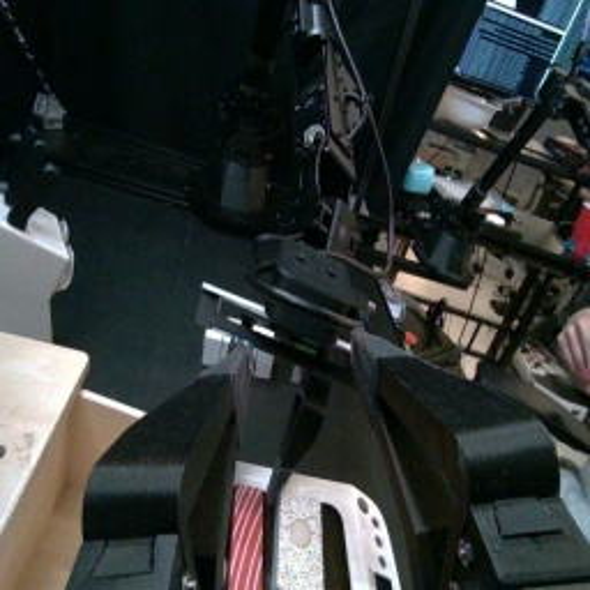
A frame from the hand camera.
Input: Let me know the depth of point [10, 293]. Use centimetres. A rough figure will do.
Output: 30 cm
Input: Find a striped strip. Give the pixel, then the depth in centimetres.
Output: [250, 526], 24 cm
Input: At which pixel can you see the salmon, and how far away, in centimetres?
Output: salmon not visible
